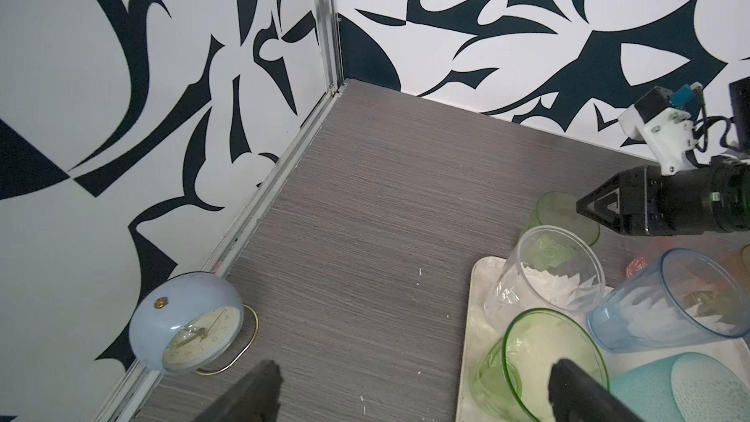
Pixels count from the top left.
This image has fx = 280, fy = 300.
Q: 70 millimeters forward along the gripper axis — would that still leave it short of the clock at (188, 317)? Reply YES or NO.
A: YES
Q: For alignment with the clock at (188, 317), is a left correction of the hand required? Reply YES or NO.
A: YES
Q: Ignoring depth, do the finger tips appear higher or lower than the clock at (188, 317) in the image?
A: lower
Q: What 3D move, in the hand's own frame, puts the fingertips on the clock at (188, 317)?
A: left: 199 millimeters, then down: 100 millimeters, then forward: 125 millimeters
